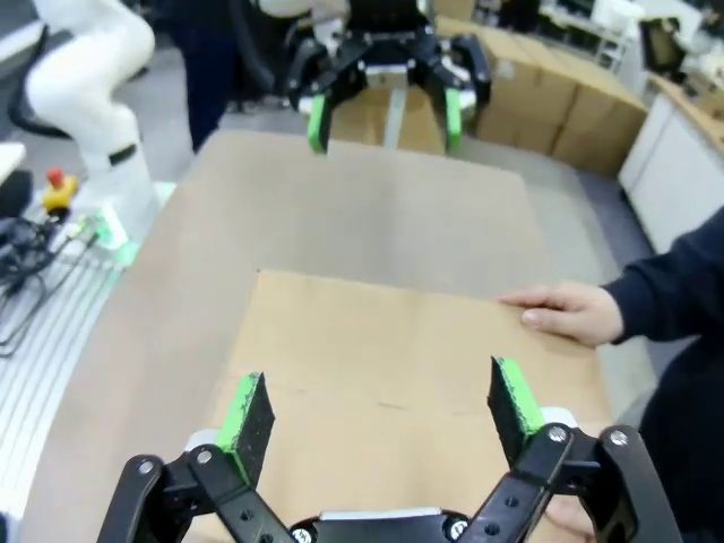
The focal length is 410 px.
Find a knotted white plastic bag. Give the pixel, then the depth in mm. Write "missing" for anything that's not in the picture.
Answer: missing
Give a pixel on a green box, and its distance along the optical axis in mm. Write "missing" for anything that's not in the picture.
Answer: missing
